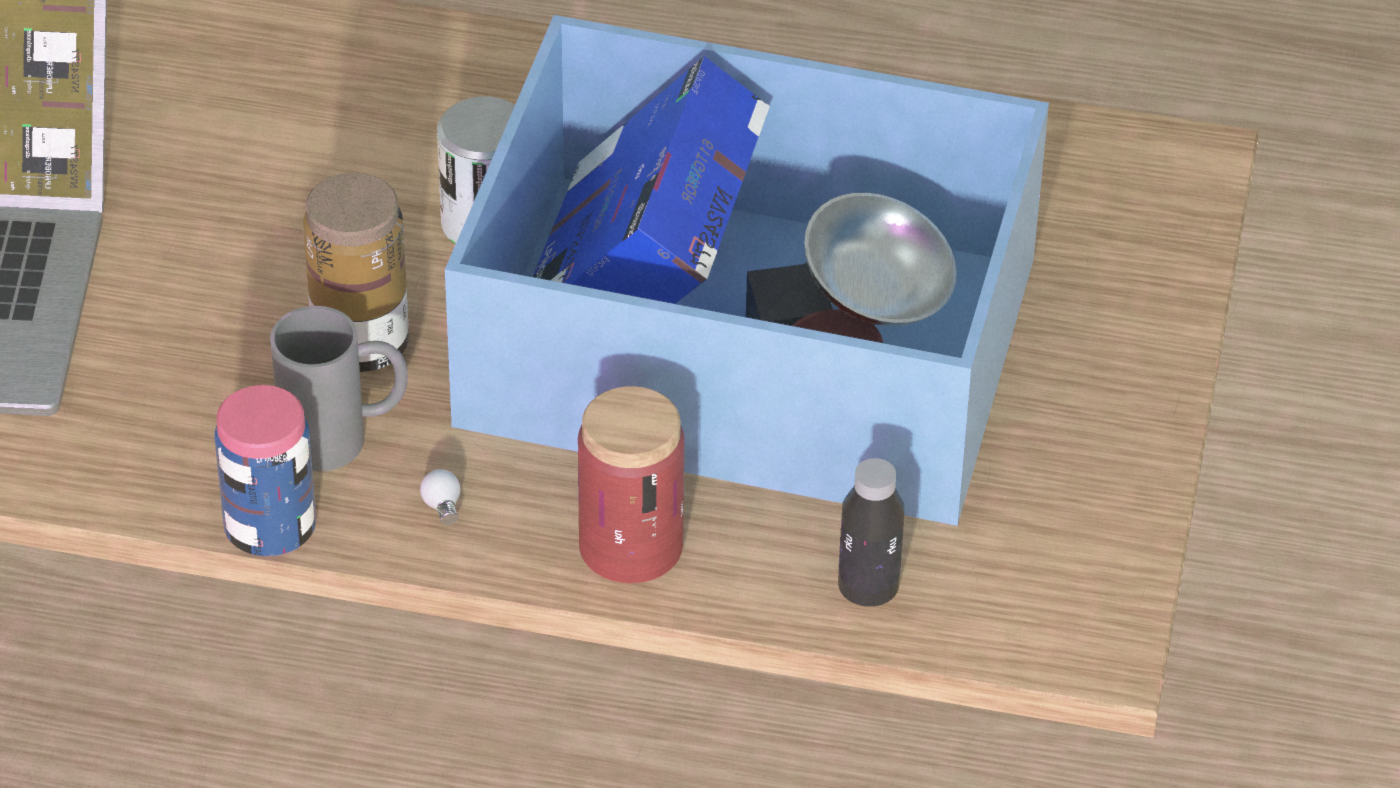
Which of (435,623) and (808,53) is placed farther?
(808,53)

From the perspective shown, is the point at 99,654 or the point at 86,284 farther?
the point at 99,654

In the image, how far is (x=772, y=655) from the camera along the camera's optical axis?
305.8cm

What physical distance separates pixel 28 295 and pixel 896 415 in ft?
2.349

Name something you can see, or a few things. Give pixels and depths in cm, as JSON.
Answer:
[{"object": "bulb", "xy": [441, 494], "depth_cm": 312.2}, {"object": "box", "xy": [658, 191], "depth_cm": 313.3}]

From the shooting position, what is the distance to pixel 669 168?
3152 mm

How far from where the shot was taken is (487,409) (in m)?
3.180

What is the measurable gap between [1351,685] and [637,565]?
1167 mm

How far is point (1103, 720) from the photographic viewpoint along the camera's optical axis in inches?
119.35

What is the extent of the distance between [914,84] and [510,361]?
392 millimetres

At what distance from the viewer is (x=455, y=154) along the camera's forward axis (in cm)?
326.6

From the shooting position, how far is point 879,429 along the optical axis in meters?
3.086

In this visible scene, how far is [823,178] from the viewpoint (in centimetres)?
332.5

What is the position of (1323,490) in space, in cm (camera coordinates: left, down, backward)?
(-63.1, 9.8, -418.8)

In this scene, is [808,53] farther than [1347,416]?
Yes

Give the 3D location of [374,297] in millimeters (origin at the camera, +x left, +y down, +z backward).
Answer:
(250, -74, -3182)

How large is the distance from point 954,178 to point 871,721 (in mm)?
838

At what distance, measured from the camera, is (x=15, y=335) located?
3.251 m
